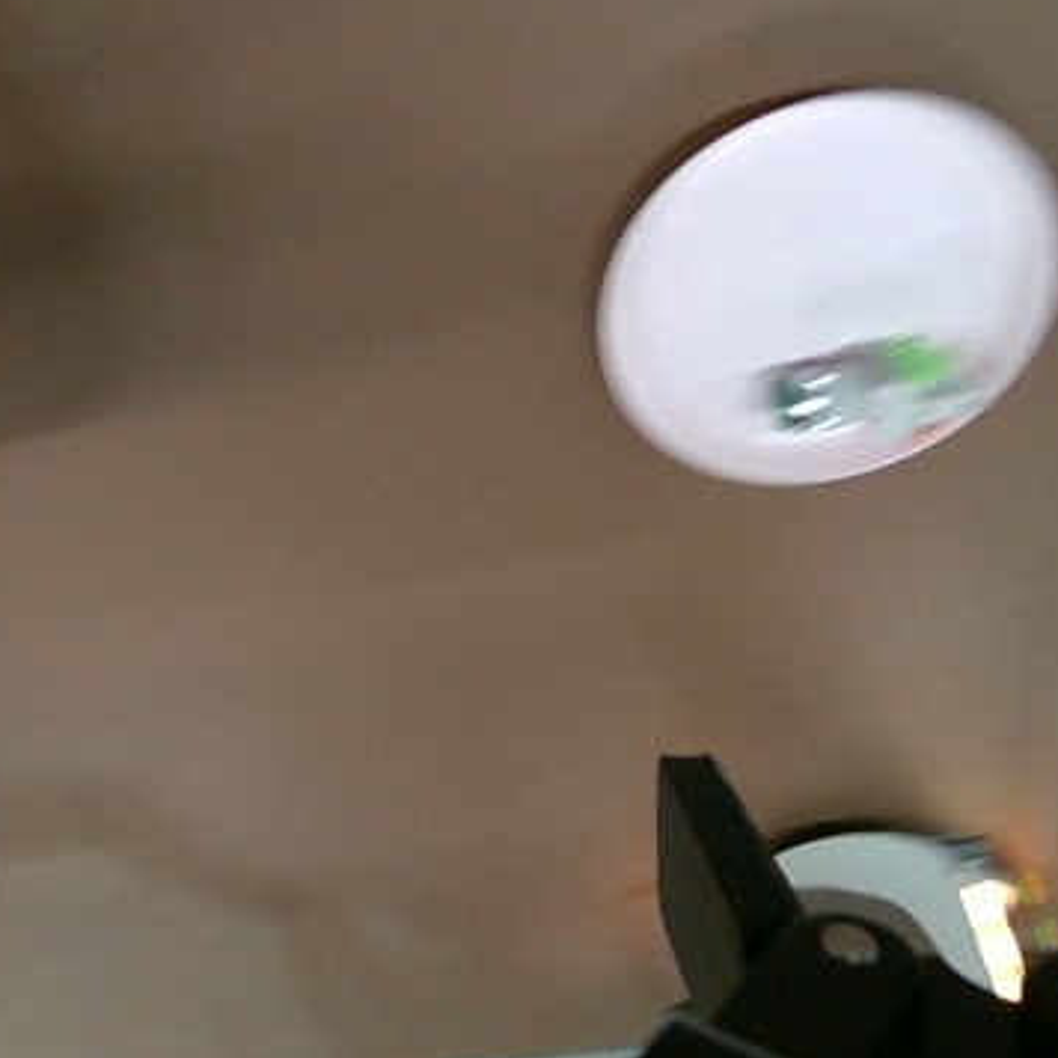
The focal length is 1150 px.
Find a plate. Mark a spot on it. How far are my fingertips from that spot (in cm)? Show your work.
Where the fingertips would meet: at (319, 780), depth ~ 16.4 cm
Plate: at (836, 224), depth ~ 47.4 cm
Ahead = object depth - fingertip depth = 47.4 - 16.4 = 31.0 cm
Right of the fingertips ~ 19.3 cm
Down from the fingertips ~ -11.6 cm
Total distance = sqrt(ahead**2 + right**2 + down**2) = sqrt(31.0**2 + 19.3**2 + (-11.6)**2) = 38.3 cm
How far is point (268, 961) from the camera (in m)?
0.781
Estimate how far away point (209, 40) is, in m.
0.445
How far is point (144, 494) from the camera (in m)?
0.565
